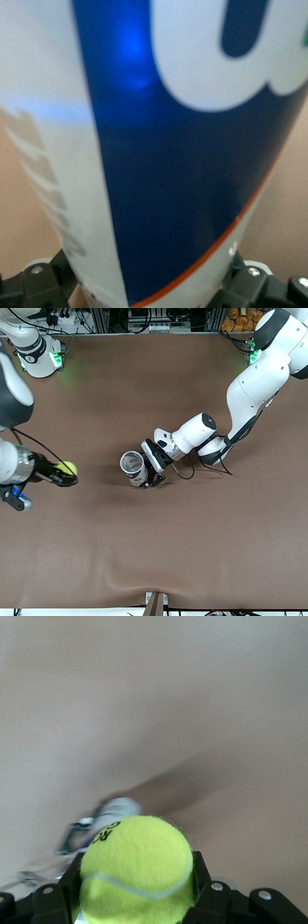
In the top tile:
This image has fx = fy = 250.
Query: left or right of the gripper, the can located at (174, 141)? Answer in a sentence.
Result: To center on the can located at (174, 141), the arm must translate right.
